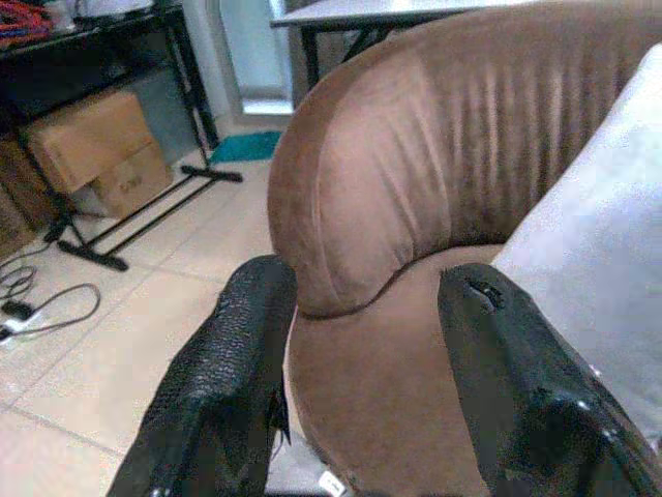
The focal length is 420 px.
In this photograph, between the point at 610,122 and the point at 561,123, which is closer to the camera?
the point at 610,122

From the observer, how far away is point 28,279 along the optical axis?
1447 mm

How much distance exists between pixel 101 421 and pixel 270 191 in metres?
0.777

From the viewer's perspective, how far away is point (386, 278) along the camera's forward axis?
0.696 meters

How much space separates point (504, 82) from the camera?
0.670 m

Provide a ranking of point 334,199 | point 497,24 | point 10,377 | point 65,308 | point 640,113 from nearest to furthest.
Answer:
1. point 640,113
2. point 334,199
3. point 497,24
4. point 10,377
5. point 65,308

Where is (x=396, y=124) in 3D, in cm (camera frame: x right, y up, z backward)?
(9.1, 19.1, -65.2)

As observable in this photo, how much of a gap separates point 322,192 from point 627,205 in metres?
0.349

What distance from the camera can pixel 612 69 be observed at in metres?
0.636

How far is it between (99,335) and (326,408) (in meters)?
0.936

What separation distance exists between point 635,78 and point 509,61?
206 mm

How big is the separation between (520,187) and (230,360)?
72.7 cm

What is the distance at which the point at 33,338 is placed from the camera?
1223 millimetres

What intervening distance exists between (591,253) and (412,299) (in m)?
0.281

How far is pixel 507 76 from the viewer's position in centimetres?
66.9

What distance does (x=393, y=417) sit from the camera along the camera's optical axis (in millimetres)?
503

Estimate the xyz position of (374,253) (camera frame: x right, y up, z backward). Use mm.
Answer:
(57, -8, -650)

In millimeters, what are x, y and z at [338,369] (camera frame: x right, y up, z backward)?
(1, -167, -580)

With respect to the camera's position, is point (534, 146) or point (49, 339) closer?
point (534, 146)

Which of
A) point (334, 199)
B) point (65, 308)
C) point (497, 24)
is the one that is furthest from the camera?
point (65, 308)

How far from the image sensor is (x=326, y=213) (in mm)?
577

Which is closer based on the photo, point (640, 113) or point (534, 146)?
point (640, 113)

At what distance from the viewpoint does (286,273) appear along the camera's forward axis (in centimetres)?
9.6
